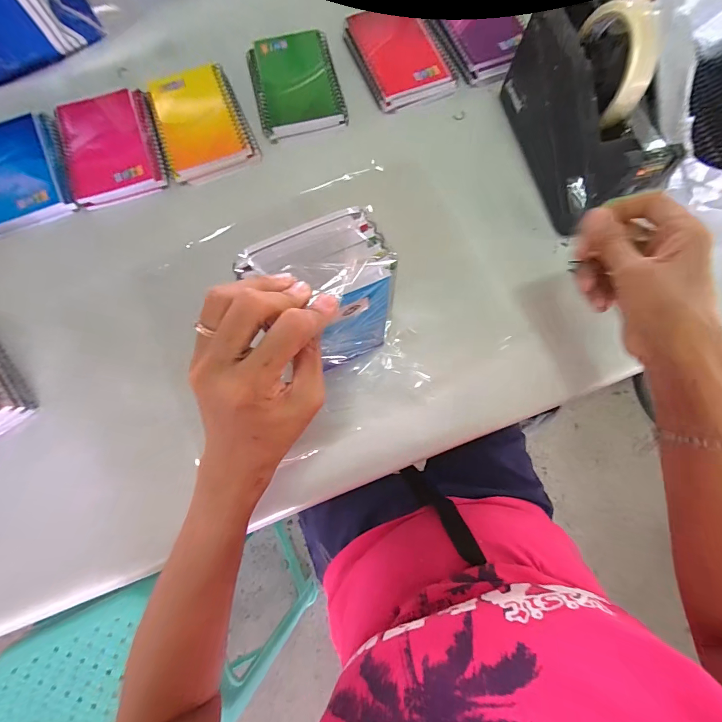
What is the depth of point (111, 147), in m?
0.36
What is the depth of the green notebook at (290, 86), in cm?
39.8
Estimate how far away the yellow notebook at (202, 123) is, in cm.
38.5
